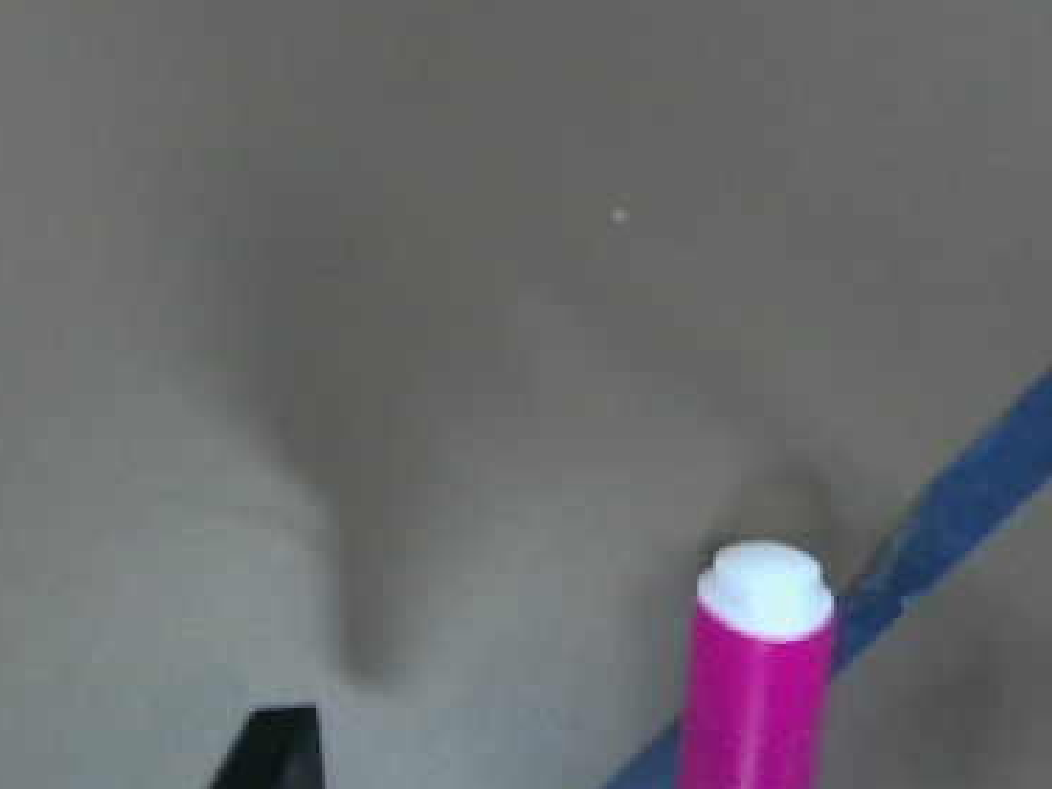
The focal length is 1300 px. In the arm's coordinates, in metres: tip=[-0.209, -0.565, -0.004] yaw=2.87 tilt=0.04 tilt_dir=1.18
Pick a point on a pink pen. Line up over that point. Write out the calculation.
Pink pen: at (745, 751)
Going straight down, the gripper lands at: (708, 728)
Gap right in the picture ≈ 0.003 m
Gap up in the picture ≈ 0.006 m
Picture right, in the arm's axes = (cos(yaw), sin(yaw)) = (cos(2.87), sin(2.87)) = (-0.963, 0.268)
Picture up, in the arm's axes = (-sin(yaw), cos(yaw)) = (-0.268, -0.963)
Move = gap right × picture right + gap up × picture up = 0.003 × (-0.963, 0.268) + 0.006 × (-0.268, -0.963) = (-0.004, -0.005) m
Goal = tip + move = (-0.209, -0.565) + (-0.004, -0.005) = (-0.213, -0.570) m
Length of the move = √((-0.004)² + (-0.005)²) = 0.006 m
Already lined up (within 0.02 m)? 0.006 < 0.02, so yes
